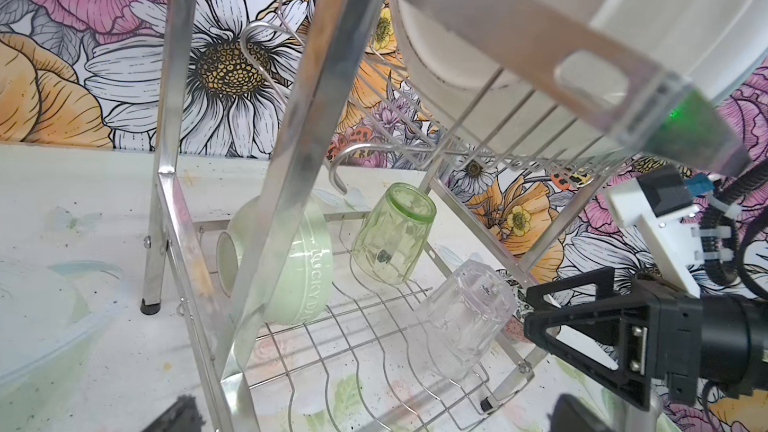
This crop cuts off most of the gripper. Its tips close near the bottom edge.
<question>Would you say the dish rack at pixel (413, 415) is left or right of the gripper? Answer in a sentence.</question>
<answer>Relative to the gripper, the dish rack at pixel (413, 415) is on the right.</answer>
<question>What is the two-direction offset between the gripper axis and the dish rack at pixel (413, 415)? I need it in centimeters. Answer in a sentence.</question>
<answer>To center the dish rack at pixel (413, 415) on the tool axis, the gripper moves 4.1 cm right and 25.7 cm down.</answer>
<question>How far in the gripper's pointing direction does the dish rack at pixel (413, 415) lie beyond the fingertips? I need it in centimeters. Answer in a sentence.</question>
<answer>Ignoring sideways offset, the dish rack at pixel (413, 415) is ahead of the fingertips along the tool axis by 18.5 cm.</answer>
